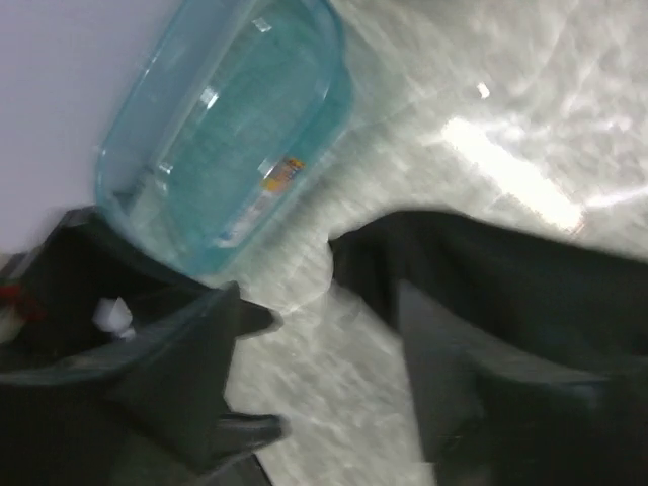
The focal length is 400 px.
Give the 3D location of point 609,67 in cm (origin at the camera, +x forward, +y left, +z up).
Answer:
(28.4, -20.0, 12.5)

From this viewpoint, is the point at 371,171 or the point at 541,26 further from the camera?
the point at 371,171

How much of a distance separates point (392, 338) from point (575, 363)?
145 millimetres

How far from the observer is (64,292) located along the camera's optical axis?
183 millimetres

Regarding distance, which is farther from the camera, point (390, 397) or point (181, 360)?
point (390, 397)

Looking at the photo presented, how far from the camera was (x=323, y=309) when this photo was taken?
1.333 ft

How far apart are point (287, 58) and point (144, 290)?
1.116ft

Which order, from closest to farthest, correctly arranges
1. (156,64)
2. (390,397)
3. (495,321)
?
(495,321) < (390,397) < (156,64)

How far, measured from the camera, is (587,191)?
28.6 cm

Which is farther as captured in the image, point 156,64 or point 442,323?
point 156,64

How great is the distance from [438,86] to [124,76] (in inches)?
16.15

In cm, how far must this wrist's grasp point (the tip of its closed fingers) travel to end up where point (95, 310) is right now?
12.7

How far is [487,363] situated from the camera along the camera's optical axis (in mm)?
74

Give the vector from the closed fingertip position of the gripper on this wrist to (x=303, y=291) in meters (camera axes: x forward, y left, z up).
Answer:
(0.273, 0.025, -0.034)

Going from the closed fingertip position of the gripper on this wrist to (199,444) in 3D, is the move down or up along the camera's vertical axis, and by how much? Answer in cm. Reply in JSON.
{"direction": "down", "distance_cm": 3.6}

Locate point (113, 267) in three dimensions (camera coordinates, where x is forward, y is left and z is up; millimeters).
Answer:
(203, 112, -14)

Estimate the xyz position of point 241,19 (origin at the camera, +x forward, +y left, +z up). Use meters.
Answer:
(0.497, 0.114, 0.279)

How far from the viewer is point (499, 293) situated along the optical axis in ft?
0.987

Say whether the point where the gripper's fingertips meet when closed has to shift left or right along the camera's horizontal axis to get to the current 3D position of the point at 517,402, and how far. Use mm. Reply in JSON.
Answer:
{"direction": "right", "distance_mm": 30}

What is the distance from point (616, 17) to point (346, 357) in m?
0.349

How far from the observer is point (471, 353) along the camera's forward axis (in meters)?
0.080

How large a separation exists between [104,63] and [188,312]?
0.515 metres

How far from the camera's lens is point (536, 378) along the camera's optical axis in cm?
6.2

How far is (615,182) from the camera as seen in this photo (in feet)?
0.912

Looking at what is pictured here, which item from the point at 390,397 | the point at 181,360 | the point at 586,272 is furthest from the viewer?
the point at 390,397

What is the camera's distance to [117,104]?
538 mm

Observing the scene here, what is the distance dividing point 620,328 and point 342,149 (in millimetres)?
276
